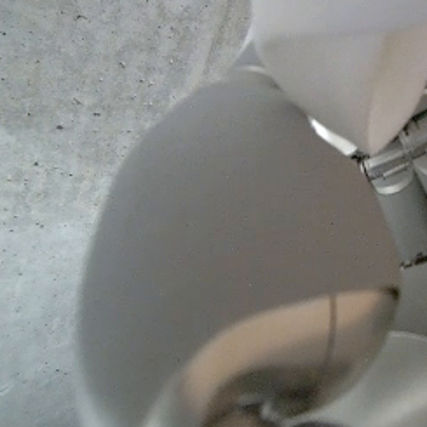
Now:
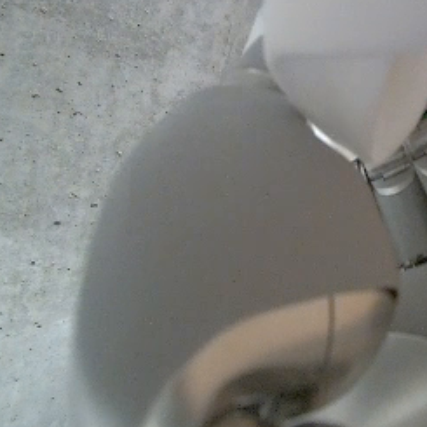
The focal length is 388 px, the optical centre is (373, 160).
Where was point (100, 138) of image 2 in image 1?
[104, 46]
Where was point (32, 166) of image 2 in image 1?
[35, 65]
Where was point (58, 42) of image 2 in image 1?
out of view
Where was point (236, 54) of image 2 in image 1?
out of view
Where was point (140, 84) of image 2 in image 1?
out of view
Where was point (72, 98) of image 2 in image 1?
out of view
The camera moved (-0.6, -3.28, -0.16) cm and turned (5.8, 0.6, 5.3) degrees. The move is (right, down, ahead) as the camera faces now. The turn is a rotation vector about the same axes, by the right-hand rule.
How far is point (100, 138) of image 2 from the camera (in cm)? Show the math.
Same point in image 1: (104, 46)
Lens distortion: small, but non-square pixels can throw off triangulation
Depth by eye ≈ 67.3 cm
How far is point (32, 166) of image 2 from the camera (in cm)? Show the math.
Same point in image 1: (35, 65)
Lens distortion: small, but non-square pixels can throw off triangulation
Depth by eye ≈ 61.3 cm
